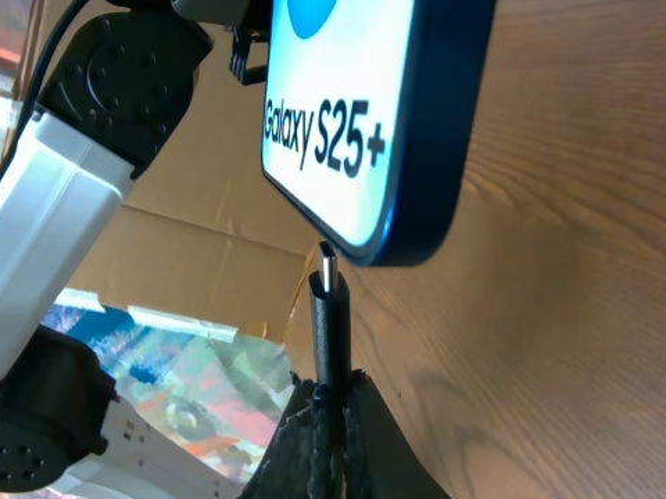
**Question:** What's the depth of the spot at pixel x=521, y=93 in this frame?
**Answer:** 48.2 centimetres

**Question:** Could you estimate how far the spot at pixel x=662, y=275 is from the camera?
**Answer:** 29.8 centimetres

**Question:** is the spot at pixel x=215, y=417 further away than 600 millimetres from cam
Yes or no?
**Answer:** yes

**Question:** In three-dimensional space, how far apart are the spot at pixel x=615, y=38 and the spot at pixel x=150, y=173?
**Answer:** 74.5 centimetres

